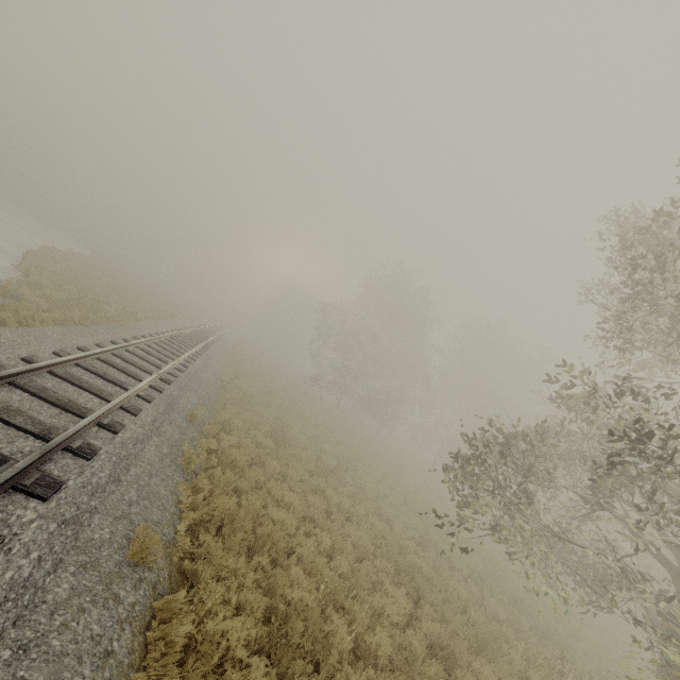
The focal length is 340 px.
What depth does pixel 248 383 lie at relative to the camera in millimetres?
21641

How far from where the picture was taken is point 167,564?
4859 millimetres

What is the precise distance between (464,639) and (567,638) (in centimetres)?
691

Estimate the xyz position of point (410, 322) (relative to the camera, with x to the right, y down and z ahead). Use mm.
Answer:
(7027, -1743, 33812)

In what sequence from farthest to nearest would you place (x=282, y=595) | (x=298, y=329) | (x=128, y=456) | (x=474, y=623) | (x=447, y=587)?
1. (x=298, y=329)
2. (x=447, y=587)
3. (x=474, y=623)
4. (x=128, y=456)
5. (x=282, y=595)

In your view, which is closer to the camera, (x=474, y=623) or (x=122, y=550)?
(x=122, y=550)

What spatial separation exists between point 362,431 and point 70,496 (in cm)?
3211

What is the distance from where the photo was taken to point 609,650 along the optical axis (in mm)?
14016

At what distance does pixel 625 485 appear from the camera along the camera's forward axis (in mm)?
8148

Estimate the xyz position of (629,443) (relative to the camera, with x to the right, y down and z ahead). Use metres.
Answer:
(4.39, 1.57, 5.15)

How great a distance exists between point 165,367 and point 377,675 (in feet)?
34.0

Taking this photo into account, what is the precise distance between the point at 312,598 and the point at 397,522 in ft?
27.1

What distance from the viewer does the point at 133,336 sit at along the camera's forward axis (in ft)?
47.4

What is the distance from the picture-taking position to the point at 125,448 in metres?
6.33

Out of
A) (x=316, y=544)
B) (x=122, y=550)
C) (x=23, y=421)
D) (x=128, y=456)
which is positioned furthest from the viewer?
(x=316, y=544)

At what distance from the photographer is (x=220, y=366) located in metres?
21.6

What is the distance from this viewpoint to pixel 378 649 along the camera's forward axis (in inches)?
229

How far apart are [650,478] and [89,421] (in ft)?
38.1

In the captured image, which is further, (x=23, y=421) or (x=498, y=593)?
(x=498, y=593)

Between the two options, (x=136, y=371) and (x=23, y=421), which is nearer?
(x=23, y=421)

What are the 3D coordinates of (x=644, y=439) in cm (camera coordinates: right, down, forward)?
(430, 140, 480)
